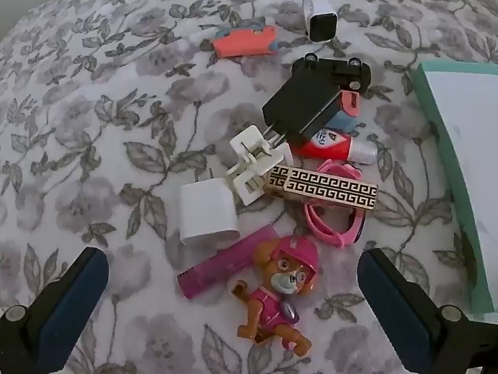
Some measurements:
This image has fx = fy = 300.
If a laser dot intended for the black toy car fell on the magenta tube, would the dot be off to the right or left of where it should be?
left

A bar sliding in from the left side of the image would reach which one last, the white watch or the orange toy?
the white watch

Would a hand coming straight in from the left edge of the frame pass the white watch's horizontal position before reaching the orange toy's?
no

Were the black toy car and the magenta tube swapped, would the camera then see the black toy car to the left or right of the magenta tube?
left

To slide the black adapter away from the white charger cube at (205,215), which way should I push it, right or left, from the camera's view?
right

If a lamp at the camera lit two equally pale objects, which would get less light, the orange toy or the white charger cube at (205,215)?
the orange toy

